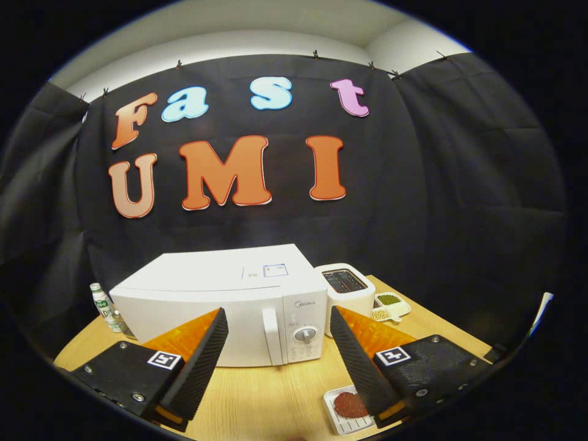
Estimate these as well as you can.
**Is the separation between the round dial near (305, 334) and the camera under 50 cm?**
yes

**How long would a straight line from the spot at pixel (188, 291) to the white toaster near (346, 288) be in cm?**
30.5

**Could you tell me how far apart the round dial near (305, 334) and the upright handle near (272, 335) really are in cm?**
5.9

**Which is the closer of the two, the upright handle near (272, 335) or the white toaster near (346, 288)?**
upright handle

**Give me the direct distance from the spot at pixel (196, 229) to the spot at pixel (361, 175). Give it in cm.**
70.1

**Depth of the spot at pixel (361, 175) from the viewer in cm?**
78.6

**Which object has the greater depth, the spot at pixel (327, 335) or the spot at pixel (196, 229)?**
spot at pixel (196, 229)

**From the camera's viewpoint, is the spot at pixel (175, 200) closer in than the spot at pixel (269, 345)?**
no

